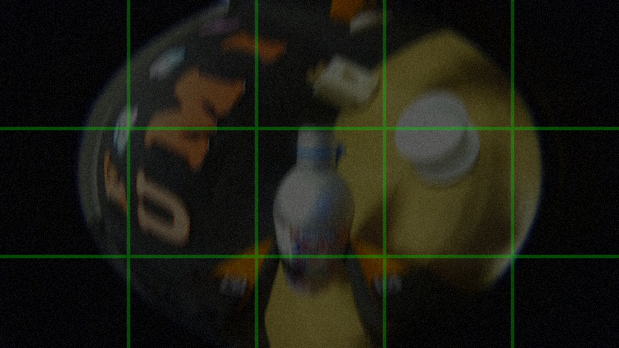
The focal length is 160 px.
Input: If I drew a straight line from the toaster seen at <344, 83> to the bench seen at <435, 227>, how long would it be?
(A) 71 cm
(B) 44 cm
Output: (B) 44 cm
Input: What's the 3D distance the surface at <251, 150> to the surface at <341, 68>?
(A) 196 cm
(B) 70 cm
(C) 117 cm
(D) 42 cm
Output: (D) 42 cm
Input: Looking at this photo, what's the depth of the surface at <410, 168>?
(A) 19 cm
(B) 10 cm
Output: (A) 19 cm
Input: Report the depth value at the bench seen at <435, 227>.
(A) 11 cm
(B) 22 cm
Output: (A) 11 cm
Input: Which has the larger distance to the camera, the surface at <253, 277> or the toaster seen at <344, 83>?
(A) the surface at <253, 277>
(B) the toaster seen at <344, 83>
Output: (B) the toaster seen at <344, 83>
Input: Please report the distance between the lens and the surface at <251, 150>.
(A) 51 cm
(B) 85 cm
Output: (A) 51 cm
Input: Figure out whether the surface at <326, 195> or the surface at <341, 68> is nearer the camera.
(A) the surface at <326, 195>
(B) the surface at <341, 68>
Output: (A) the surface at <326, 195>
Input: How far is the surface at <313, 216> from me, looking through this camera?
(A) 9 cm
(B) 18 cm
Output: (A) 9 cm
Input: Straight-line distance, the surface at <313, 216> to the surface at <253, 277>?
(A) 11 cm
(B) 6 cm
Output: (B) 6 cm
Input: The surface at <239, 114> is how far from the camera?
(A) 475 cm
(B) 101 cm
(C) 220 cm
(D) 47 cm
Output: (D) 47 cm
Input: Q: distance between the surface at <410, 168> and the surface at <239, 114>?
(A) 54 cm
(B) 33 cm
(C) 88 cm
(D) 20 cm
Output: (A) 54 cm
